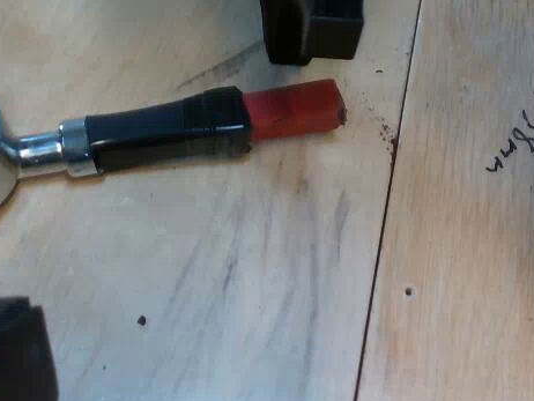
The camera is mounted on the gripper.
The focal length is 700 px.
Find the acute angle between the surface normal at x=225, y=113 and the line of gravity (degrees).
4°
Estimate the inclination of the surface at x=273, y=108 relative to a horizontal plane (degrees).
11°
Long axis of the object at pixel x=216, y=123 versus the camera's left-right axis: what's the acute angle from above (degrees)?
10°
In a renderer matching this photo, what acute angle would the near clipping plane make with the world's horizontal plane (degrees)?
31°
